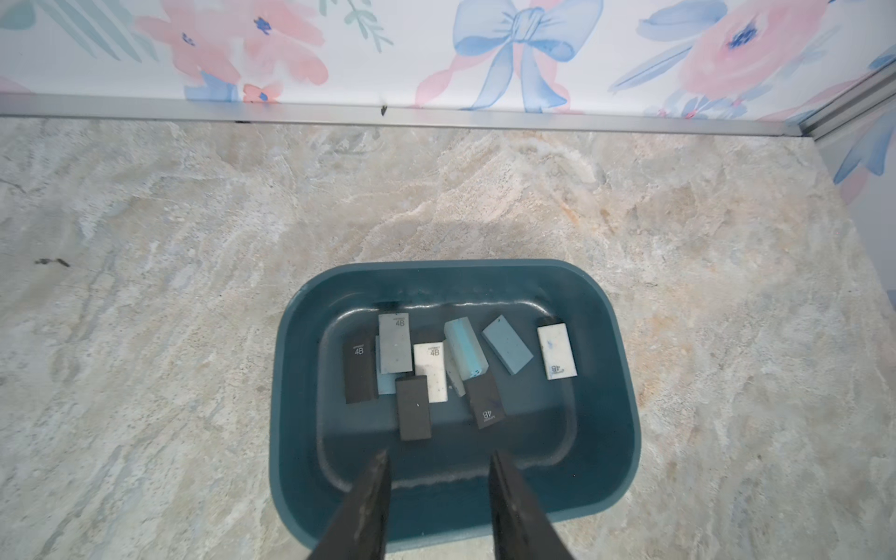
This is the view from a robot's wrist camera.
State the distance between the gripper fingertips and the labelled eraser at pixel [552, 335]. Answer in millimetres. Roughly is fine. About 214 millimeters.
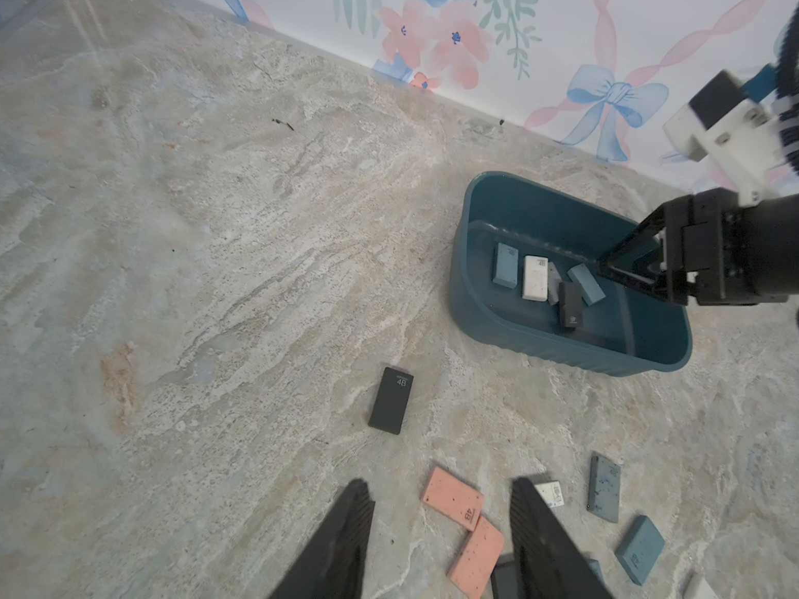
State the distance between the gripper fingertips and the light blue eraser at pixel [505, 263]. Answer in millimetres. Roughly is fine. About 294 millimeters.
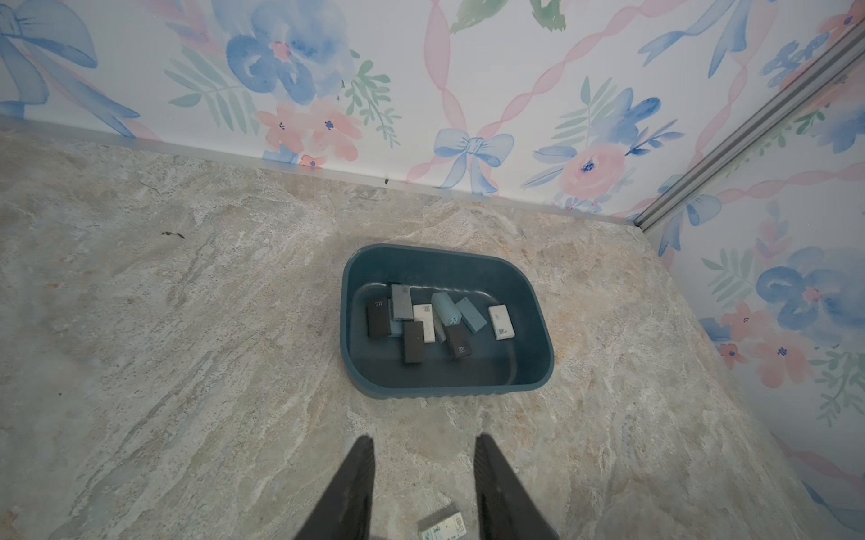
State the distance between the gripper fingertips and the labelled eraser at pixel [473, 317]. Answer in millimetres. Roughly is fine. About 323 millimeters.
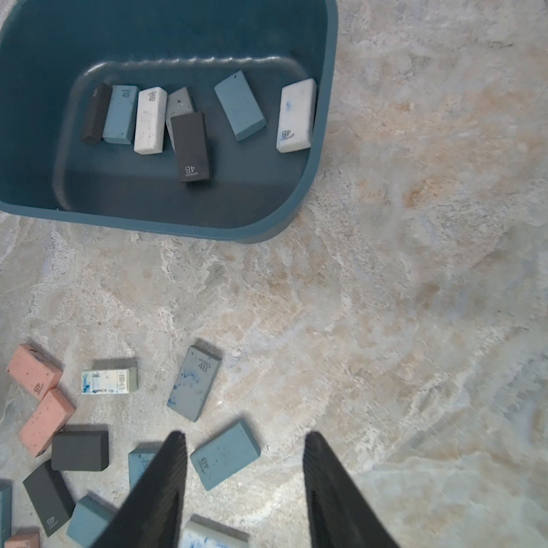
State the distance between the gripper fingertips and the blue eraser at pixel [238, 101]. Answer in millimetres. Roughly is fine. About 222 millimeters.
